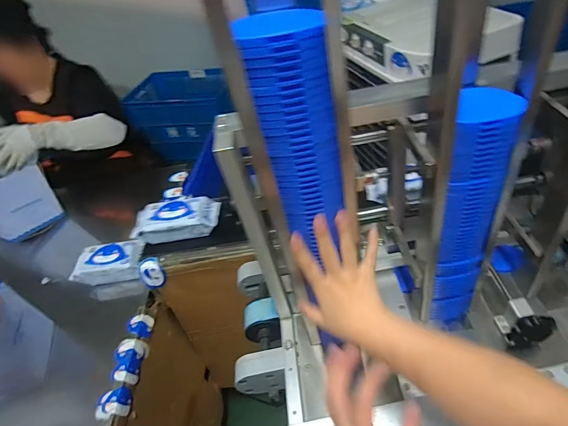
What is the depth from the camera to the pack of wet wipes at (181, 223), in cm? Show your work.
Opposite edges: (133, 228), (219, 215)
Physical size parallel to the image plane ≈ 24.8 cm
Size in pixels = sqrt((219 - 133)^2 + (228 - 215)^2) = 87 px
Focal length ≈ 370 px
Distance from the camera = focal length * physical size / size in pixels = 370 * 24.8 / 87 = 105.5 cm
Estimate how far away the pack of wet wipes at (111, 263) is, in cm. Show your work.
Opposite edges: (69, 279), (144, 244)
Physical size parallel to the image plane ≈ 24.7 cm
Size in pixels = sqrt((144 - 69)^2 + (279 - 244)^2) = 83 px
Distance from the camera = focal length * physical size / size in pixels = 370 * 24.7 / 83 = 110.1 cm
